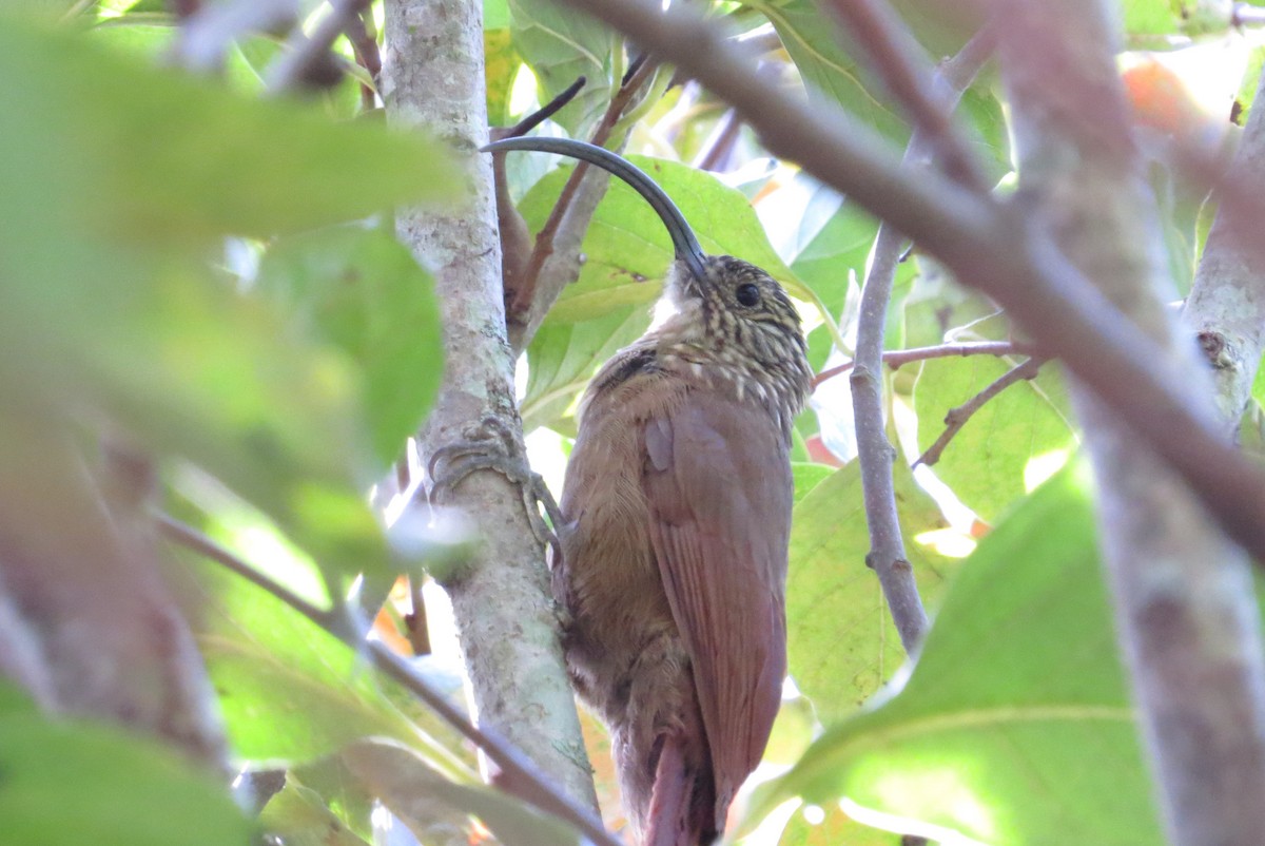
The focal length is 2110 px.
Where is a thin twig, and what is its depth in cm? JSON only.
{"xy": [869, 393], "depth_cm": 61.1}
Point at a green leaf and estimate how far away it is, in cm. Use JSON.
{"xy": [209, 150], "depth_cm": 31.5}
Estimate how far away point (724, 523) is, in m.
0.719
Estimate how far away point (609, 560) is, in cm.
71.7
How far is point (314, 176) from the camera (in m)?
0.317
